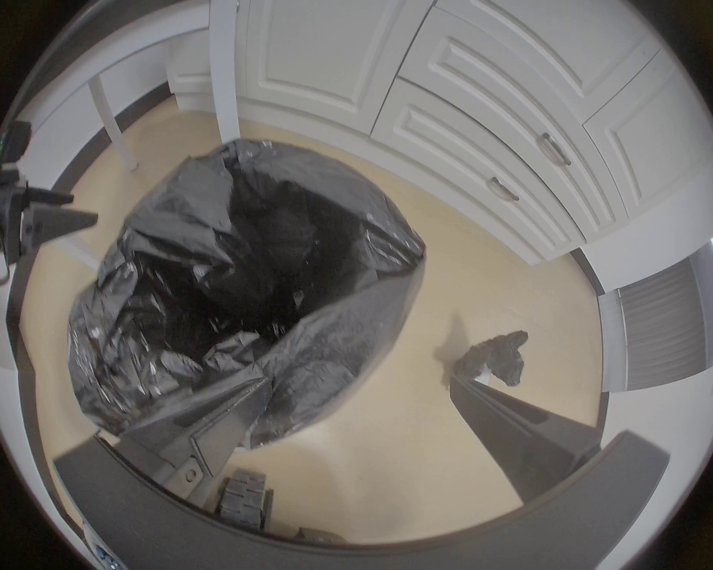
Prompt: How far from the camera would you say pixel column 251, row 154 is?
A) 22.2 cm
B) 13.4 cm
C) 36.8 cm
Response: B

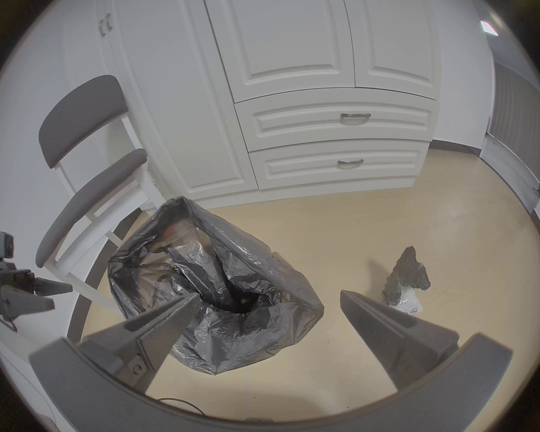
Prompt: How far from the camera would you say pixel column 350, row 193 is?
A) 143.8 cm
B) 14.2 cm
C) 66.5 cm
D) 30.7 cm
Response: C

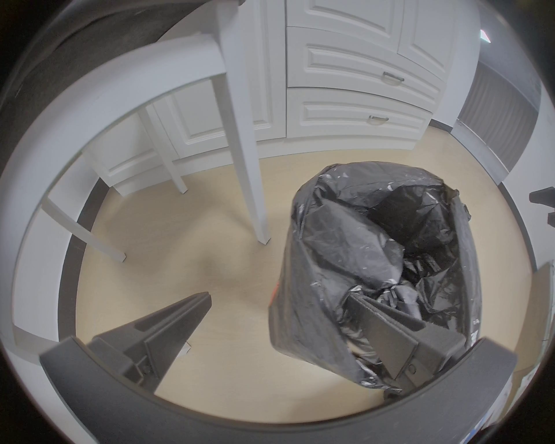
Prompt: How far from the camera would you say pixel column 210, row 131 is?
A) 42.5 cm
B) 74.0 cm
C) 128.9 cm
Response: A

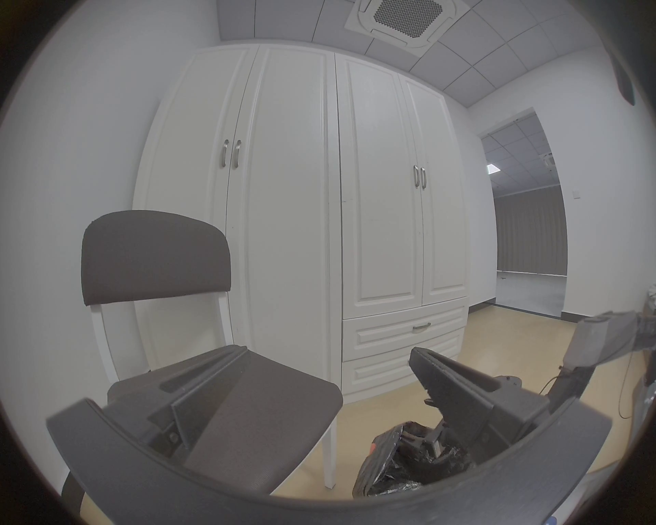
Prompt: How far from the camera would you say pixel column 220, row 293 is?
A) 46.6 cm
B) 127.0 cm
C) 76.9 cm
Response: A

